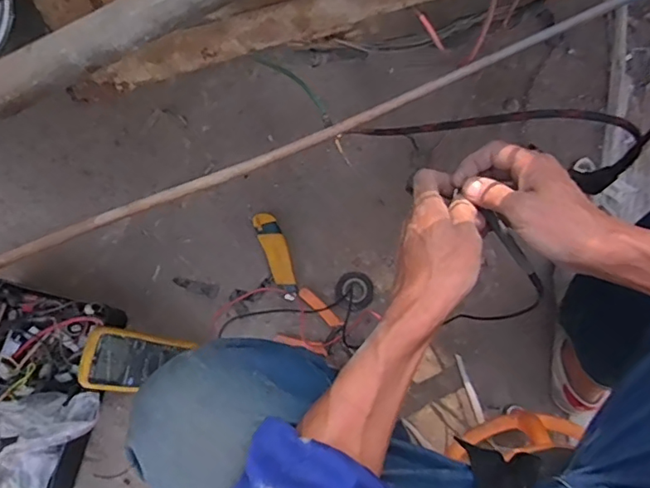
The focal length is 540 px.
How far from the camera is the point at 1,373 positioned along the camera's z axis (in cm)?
83.0

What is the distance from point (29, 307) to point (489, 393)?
753 millimetres

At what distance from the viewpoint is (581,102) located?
3.207 ft

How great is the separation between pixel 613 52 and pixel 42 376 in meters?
1.162

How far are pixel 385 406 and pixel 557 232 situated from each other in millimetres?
193

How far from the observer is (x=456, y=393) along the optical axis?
0.852 metres

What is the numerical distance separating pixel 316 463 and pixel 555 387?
23.67 inches

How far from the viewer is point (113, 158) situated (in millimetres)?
998

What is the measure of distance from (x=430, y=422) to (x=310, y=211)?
1.339 feet

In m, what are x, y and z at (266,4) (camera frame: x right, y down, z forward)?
(-0.040, -0.165, 0.373)

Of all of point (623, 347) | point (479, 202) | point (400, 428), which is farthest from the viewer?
point (400, 428)

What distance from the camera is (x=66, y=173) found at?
0.983 meters

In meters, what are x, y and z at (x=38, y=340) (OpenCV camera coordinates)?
(-0.450, 0.152, 0.875)

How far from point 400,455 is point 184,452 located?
0.603ft

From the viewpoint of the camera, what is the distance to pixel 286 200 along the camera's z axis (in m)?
0.957

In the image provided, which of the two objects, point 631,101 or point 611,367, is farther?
point 631,101

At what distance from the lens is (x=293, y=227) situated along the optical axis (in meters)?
0.952

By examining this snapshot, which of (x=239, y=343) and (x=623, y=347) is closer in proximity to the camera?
(x=239, y=343)

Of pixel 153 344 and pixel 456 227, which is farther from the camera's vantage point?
pixel 153 344

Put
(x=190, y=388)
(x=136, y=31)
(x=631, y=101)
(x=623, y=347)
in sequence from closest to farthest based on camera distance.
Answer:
(x=136, y=31)
(x=190, y=388)
(x=623, y=347)
(x=631, y=101)

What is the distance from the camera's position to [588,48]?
1019mm

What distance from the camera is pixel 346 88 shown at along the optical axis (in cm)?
100.1

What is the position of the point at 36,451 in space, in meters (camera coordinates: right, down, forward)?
(-0.394, 0.283, 0.761)
